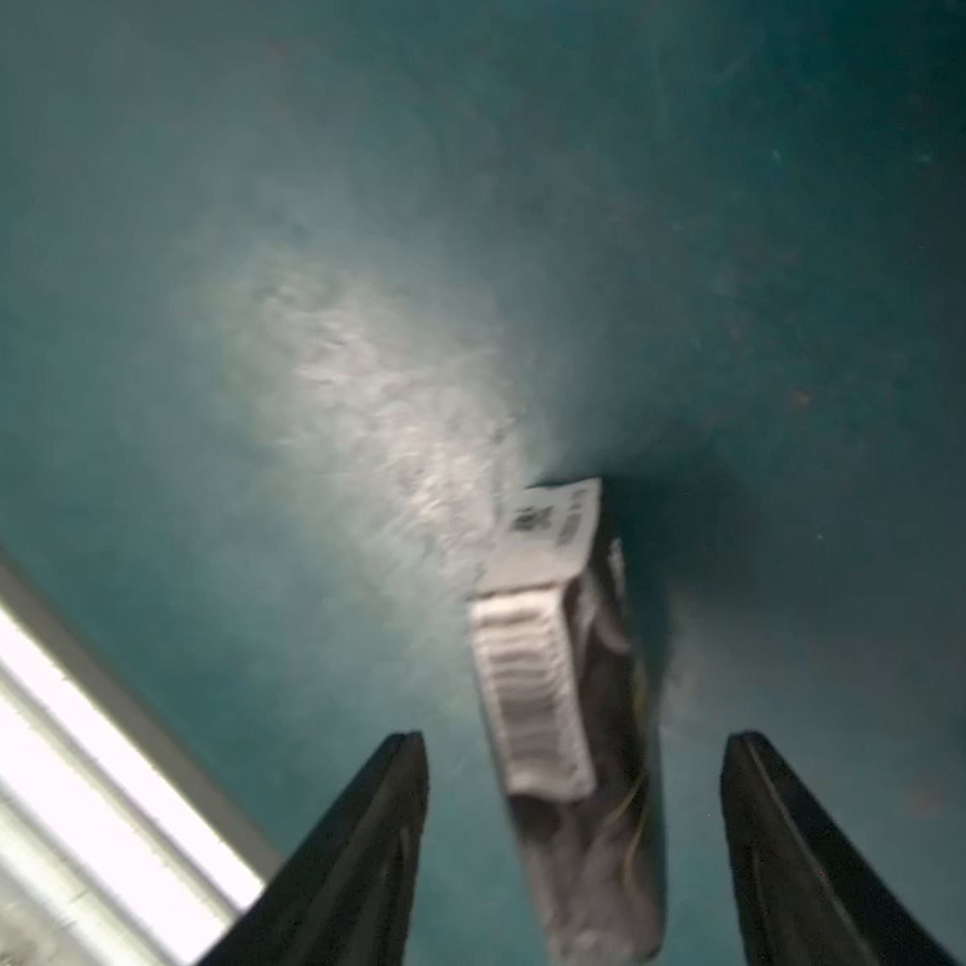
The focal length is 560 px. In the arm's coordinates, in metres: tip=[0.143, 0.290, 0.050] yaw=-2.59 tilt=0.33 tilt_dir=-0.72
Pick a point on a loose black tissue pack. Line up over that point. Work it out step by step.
Loose black tissue pack: at (563, 657)
Where the gripper would land: (549, 780)
Gap right in the image ~ 0.002 m
Gap up in the image ~ 0.027 m
Image right, in the arm's axes = (cos(yaw), sin(yaw)) = (cos(-2.59), sin(-2.59)) = (-0.852, -0.524)
Image up, in the arm's axes = (-sin(yaw), cos(yaw)) = (0.524, -0.852)
Move = gap right * image right + gap up * image up = 0.002 * (-0.852, -0.524) + 0.027 * (0.524, -0.852) = (0.012, -0.024) m
New position = tip + move = (0.143, 0.290) + (0.012, -0.024) = (0.155, 0.266) m
Distance to move = sqrt(0.012**2 + (-0.024)**2) = 0.027 m
Lined up to begin with (within 0.02 m)? 0.027 >= 0.02, so no
